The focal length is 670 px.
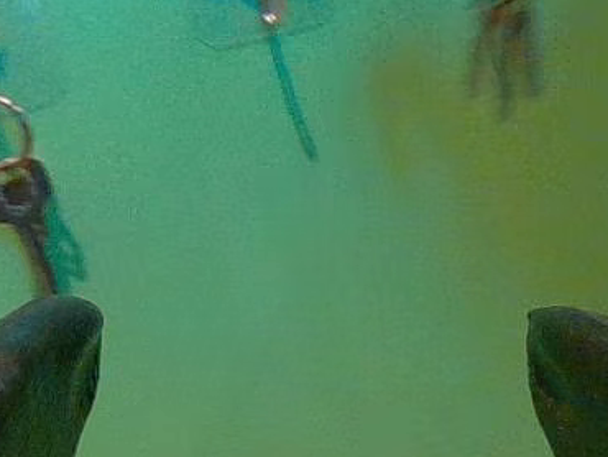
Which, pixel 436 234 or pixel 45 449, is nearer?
pixel 45 449

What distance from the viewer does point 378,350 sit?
275mm

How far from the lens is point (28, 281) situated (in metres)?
0.213

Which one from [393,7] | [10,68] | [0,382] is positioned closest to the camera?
[0,382]

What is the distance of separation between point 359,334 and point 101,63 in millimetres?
141

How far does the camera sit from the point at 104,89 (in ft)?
0.693

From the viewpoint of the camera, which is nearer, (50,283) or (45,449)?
(45,449)

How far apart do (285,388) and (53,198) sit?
115 millimetres

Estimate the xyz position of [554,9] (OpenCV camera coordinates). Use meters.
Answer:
(0.098, -0.086, 0.274)

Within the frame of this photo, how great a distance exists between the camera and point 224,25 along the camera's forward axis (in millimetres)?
223

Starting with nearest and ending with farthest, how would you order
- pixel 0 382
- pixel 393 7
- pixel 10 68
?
pixel 0 382 → pixel 10 68 → pixel 393 7

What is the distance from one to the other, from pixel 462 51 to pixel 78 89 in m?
0.143

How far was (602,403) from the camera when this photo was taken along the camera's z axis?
0.276 feet

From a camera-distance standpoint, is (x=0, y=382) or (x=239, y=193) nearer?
(x=0, y=382)

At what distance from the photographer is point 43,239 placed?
0.212 m

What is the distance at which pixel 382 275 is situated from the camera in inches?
10.54

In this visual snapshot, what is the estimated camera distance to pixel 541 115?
0.283m

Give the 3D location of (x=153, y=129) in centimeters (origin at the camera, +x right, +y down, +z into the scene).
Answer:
(-5.0, -3.3, 22.0)

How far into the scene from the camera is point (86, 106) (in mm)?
210

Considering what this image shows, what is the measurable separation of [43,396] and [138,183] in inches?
6.02

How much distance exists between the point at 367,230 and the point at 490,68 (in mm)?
79

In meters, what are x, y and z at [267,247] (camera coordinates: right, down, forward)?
(-0.014, 0.007, 0.245)

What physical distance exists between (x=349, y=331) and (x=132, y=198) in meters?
0.102
